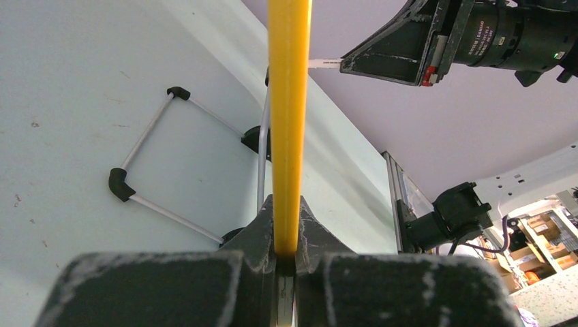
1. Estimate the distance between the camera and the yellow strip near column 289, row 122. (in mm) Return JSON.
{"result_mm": 60}
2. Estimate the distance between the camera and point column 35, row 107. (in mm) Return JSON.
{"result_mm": 208}
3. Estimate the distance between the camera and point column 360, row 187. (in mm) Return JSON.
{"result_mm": 563}
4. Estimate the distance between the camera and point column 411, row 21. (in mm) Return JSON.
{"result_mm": 278}
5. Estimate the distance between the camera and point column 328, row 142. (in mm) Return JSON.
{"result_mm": 571}
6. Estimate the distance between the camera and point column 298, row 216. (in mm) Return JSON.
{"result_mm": 79}
